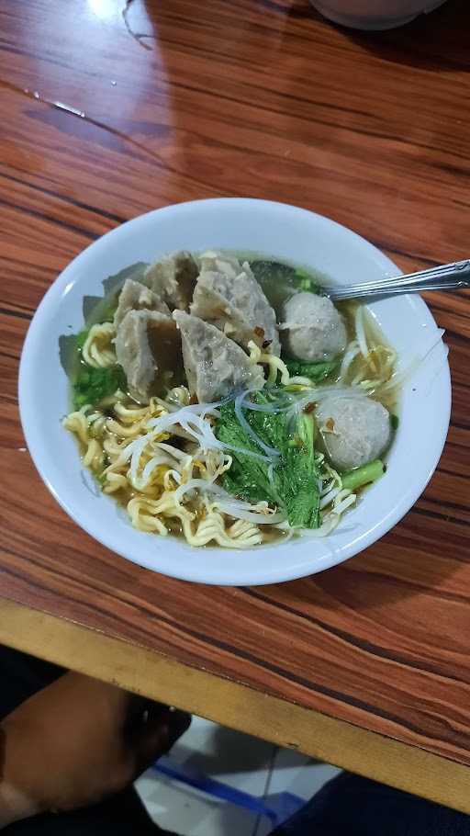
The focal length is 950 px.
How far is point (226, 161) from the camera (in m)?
0.508
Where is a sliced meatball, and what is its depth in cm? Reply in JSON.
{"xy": [214, 360], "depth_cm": 41.7}
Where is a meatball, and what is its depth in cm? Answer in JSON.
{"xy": [352, 430], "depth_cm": 41.0}
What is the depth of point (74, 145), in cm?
52.0
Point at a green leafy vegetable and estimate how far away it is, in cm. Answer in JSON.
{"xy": [284, 468], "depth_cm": 41.7}
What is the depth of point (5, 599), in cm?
41.9
